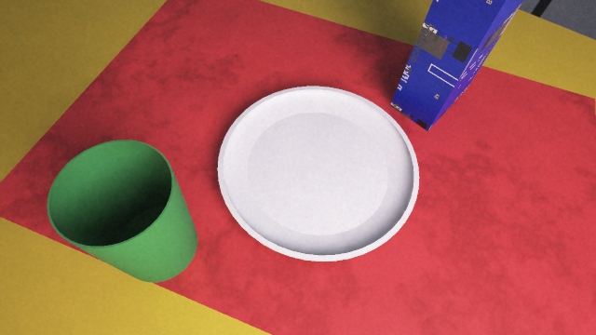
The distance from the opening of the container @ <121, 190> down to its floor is 0.085 m.
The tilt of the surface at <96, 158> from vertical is 2°.
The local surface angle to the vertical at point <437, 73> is 0°.
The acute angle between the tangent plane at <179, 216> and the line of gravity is 2°.
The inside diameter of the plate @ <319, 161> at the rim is 0.159 m.
